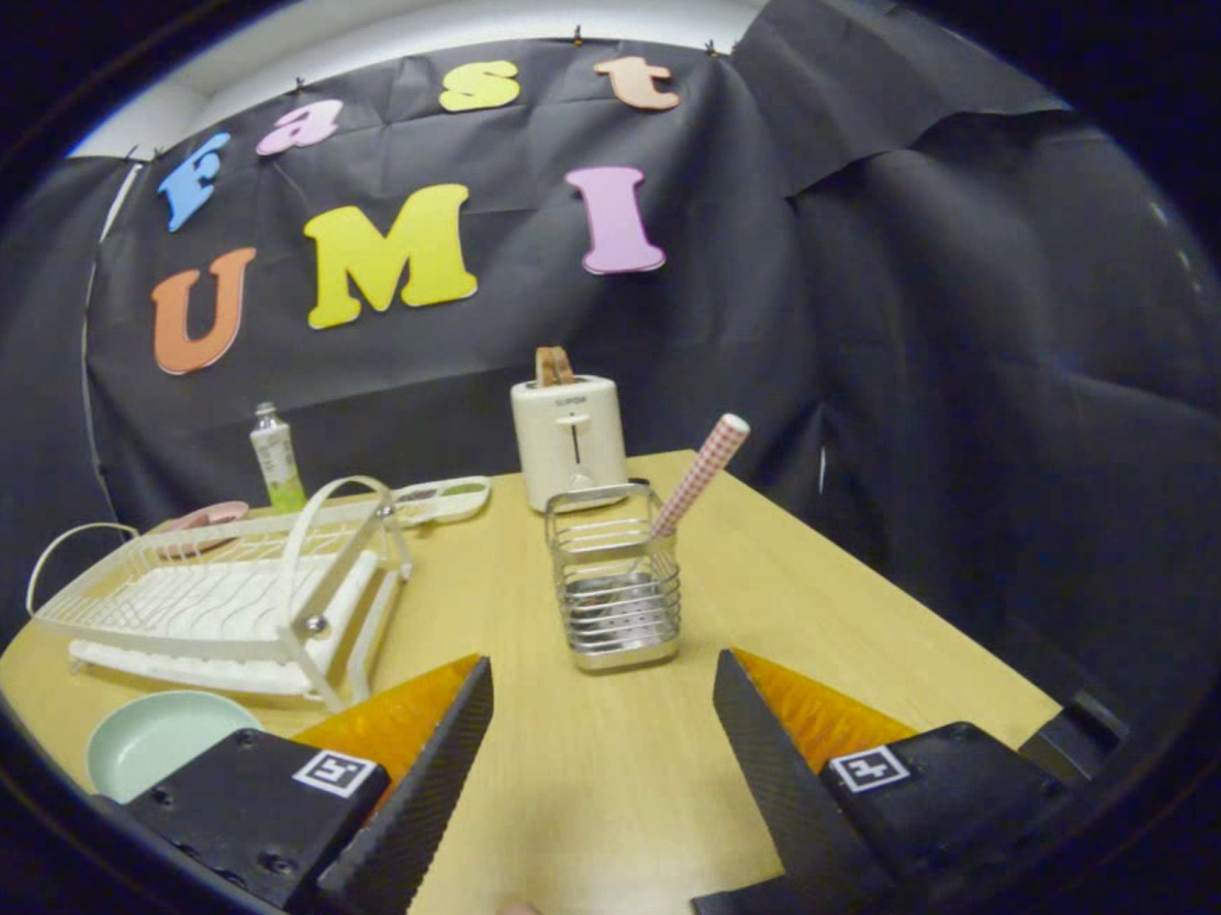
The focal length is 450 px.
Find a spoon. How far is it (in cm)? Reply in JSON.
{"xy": [699, 476], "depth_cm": 20.7}
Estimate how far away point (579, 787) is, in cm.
17.1
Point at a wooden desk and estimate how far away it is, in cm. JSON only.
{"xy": [844, 600], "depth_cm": 31.1}
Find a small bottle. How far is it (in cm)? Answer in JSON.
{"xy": [275, 458], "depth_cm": 52.5}
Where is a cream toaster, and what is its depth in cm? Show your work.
Position in the image: (568, 440)
Opposite edges: (520, 449), (621, 433)
Apparent size = √((621 − 520)² + (449 − 433)²) = 102 px
True size ≈ 11.7 cm
Depth = focal length × true size / apparent size = 450 × 11.7 / 102 = 51.6 cm
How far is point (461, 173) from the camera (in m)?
0.650
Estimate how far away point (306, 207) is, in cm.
59.5
